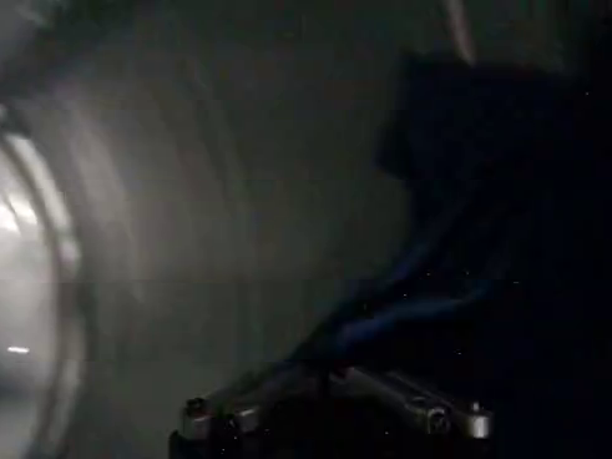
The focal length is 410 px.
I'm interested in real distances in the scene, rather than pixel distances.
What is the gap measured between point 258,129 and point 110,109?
63 mm

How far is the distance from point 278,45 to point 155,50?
0.052 m

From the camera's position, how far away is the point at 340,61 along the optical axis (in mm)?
175

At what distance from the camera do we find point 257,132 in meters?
0.177

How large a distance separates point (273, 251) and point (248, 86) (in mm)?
71

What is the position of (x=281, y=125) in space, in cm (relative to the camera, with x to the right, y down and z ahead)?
(-1.1, -4.5, 17.7)

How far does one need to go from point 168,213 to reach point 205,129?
0.131 ft

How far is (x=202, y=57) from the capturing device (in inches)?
6.81

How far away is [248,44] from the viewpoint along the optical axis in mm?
173

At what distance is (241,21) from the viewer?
172mm

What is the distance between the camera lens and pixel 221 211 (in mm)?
180

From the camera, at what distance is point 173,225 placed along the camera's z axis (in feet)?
0.589

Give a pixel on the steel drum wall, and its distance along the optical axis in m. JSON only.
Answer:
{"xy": [183, 225], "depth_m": 0.180}

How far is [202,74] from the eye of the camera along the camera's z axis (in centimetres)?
17.4

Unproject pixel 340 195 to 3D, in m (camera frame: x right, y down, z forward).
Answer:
(0.015, -0.015, 0.178)

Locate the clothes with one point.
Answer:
(456, 238)
